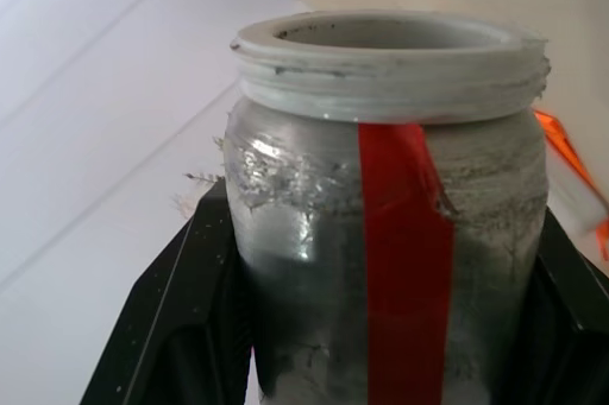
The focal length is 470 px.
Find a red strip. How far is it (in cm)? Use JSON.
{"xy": [407, 235], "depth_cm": 5.7}
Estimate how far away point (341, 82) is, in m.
0.05
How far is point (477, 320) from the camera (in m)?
0.06
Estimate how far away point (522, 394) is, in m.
0.07
